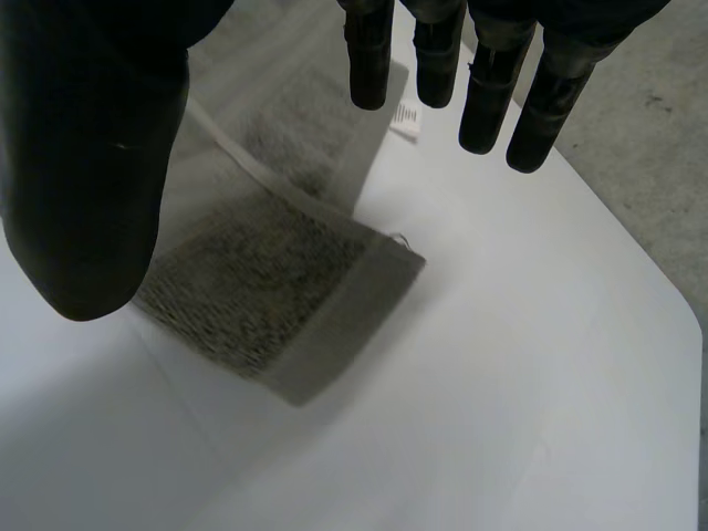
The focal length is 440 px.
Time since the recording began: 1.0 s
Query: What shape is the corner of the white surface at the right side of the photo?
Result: It is a rounded corner.
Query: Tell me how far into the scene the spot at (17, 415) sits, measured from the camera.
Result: Looks like 0.122 m.
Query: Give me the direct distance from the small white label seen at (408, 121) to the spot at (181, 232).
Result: Close to 0.216 m.
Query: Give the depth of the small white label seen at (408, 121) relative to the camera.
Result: Its depth is about 0.336 m.
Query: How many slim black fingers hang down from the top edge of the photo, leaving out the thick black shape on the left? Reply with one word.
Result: Four
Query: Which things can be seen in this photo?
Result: A grey cloth with a small white tag, a white tabletop, black robot fingers and a grey floor are in view.
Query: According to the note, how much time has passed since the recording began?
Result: 1.0 s
